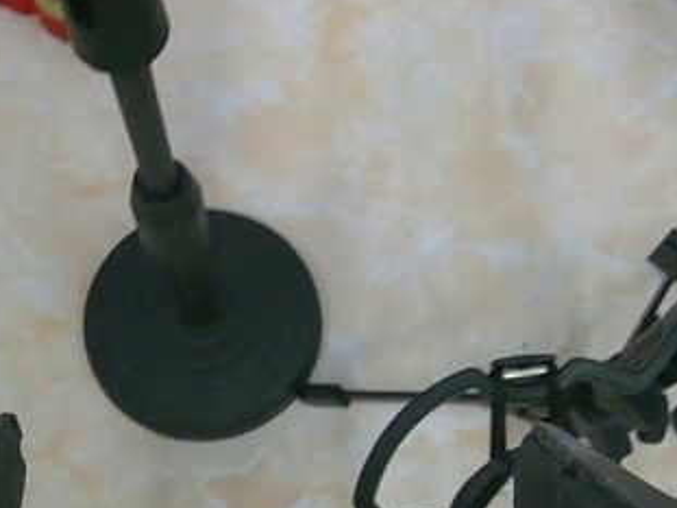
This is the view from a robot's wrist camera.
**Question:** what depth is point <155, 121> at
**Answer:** 0.257 meters.

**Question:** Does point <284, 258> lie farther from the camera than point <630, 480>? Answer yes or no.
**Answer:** Yes.

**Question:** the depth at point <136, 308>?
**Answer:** 0.422 meters.

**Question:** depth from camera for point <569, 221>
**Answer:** 0.465 meters.

